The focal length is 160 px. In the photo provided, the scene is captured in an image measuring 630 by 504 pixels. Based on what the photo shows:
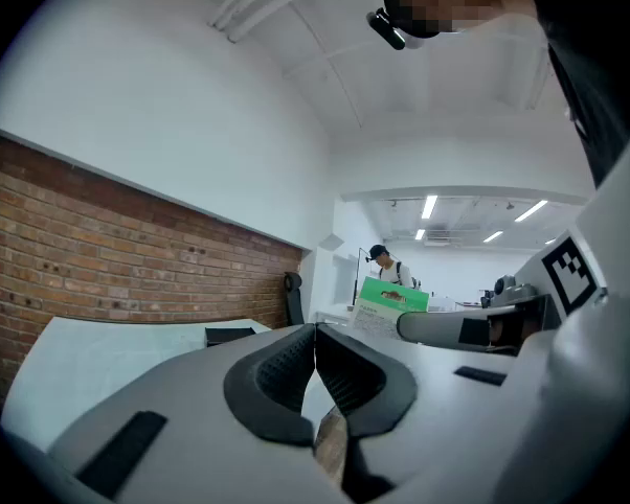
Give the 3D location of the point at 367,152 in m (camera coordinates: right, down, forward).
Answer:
(0.639, -1.200, 1.653)

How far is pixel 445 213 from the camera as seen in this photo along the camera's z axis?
3.59 metres

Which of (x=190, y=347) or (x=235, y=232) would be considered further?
(x=235, y=232)

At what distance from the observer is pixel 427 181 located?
1288mm

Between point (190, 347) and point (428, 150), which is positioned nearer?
point (190, 347)

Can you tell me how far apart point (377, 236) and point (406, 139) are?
3.80 metres

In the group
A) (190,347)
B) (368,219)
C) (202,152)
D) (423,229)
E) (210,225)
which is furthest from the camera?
(423,229)

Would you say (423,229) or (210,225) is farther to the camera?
(423,229)

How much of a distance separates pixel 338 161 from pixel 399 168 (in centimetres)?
75.8

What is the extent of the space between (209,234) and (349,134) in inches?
82.61

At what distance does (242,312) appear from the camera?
110.7 centimetres

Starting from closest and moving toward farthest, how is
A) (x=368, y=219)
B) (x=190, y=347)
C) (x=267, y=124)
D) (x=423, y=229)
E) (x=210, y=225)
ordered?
(x=190, y=347) < (x=210, y=225) < (x=267, y=124) < (x=368, y=219) < (x=423, y=229)

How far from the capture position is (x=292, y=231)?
4.542ft

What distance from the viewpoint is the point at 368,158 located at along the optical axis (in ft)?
5.36

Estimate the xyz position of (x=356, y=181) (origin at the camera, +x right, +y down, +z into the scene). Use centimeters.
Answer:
(47.0, -80.0, 166.5)

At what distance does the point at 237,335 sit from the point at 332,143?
2.37m

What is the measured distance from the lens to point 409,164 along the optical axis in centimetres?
139.7

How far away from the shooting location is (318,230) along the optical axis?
1685 millimetres

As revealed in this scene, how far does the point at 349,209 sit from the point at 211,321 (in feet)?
8.10

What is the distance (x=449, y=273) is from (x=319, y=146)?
6.13 meters

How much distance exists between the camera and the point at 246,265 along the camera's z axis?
1.14 m

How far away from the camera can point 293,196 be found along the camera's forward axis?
1366 mm

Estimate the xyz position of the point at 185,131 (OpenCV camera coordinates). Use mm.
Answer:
(-674, -628, 554)
